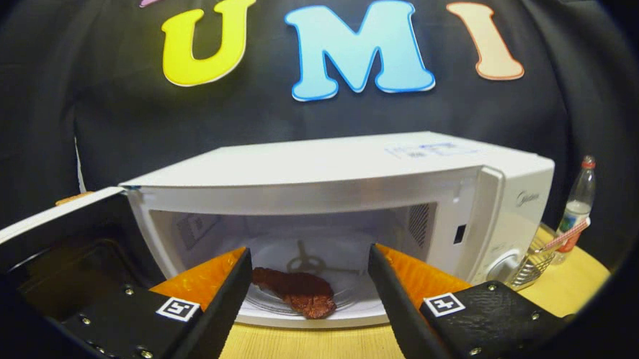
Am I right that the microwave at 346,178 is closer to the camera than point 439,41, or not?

yes

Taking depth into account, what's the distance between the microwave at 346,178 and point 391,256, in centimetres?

6 centimetres

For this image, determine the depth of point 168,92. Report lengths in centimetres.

51 centimetres

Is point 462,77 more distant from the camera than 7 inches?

yes

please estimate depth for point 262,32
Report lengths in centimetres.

48 centimetres

